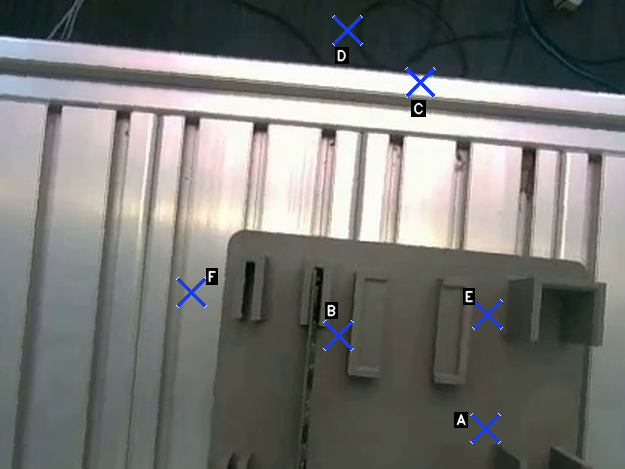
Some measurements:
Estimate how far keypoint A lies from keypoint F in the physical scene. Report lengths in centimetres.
~18.4 cm.
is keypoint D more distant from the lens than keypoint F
Yes.
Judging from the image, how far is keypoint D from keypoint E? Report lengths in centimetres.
~99.5 cm.
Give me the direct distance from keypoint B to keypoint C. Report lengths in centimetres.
~15.6 cm.
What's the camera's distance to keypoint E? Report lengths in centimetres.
~32.9 cm.
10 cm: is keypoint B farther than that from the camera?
Yes.
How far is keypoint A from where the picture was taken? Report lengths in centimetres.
~32.1 cm.
